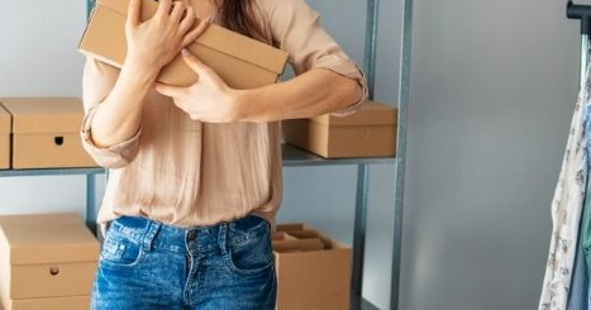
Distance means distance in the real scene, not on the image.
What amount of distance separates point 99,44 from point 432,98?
6.53 feet

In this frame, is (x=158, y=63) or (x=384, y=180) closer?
(x=158, y=63)

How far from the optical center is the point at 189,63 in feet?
7.11

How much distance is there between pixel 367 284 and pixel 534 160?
734 mm

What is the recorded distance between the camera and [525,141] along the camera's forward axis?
4.16 m

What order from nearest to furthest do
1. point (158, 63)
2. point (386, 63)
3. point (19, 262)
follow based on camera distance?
point (158, 63) → point (19, 262) → point (386, 63)

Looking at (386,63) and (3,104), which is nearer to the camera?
(3,104)

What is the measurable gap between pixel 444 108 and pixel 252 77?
6.23ft

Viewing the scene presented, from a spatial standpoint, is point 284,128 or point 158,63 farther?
point 284,128

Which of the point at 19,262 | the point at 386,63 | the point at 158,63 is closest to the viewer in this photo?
the point at 158,63

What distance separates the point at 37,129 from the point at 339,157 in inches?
32.7

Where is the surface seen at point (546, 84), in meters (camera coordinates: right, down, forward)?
(0.87, -0.24, 4.14)

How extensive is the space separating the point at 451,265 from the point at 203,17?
80.0 inches

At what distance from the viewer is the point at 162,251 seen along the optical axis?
2.23m

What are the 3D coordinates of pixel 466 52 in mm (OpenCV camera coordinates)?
(570, -342, 4010)

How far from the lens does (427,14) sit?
393 centimetres

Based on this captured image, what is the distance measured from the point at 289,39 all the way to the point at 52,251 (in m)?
1.04

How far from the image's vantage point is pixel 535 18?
407 cm

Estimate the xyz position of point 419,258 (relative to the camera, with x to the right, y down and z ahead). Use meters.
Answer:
(0.42, 0.35, 4.09)

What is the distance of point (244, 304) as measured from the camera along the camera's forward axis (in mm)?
2270

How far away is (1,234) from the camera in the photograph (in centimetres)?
325

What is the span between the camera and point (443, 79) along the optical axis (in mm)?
3997

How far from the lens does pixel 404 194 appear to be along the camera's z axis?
12.9 ft
